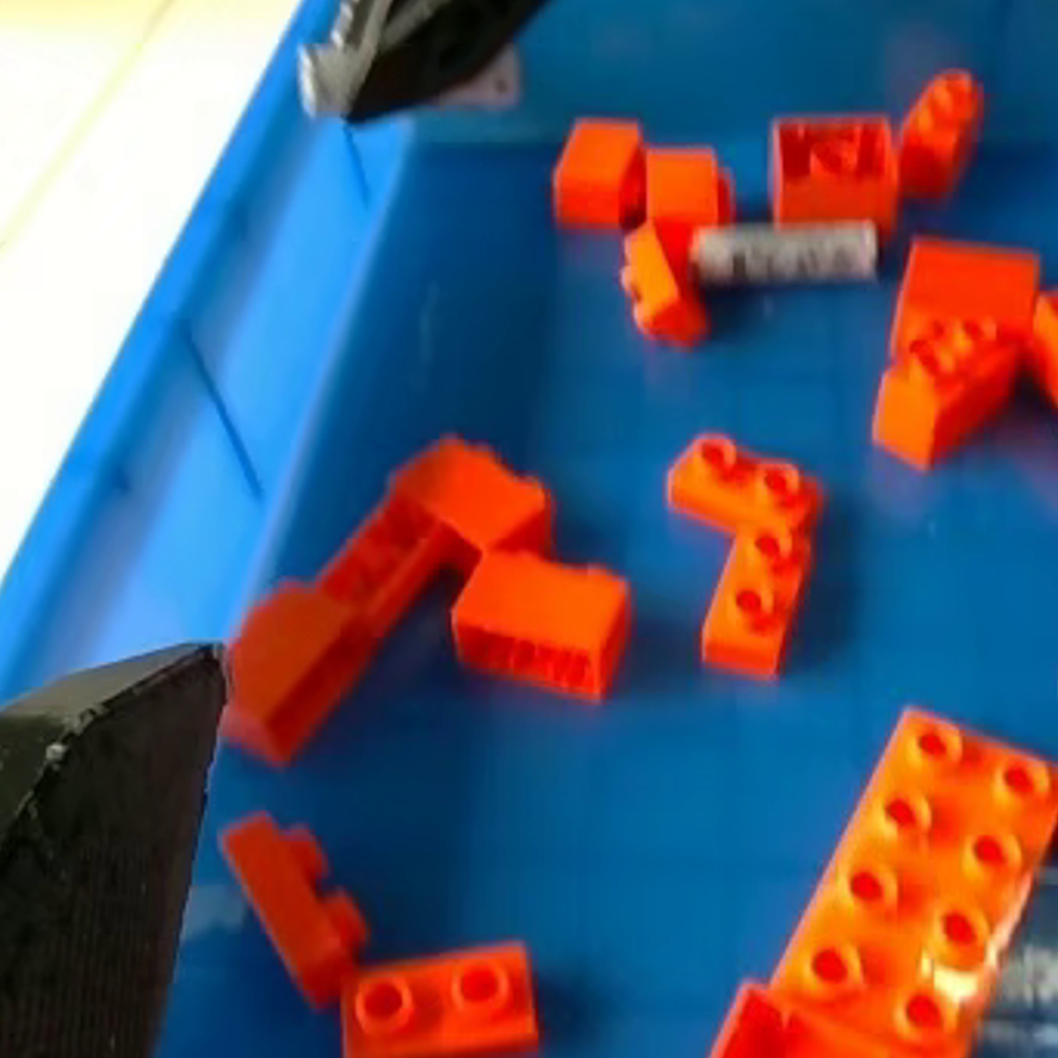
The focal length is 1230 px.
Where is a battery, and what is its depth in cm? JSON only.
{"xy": [728, 255], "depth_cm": 28.9}
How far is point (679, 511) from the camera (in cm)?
25.0
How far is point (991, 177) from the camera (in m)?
0.314
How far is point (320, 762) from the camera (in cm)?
22.0
